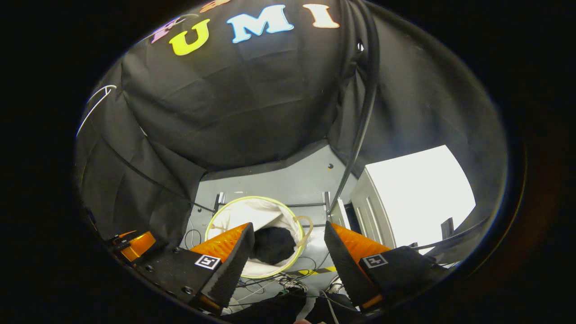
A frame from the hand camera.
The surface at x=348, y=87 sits 821 millimeters from the camera.
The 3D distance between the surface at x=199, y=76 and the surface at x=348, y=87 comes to 977 millimeters.
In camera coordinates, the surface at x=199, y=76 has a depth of 540 millimeters.
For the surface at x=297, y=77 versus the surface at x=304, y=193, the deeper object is the surface at x=304, y=193.
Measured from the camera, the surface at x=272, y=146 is 1060 millimeters away.
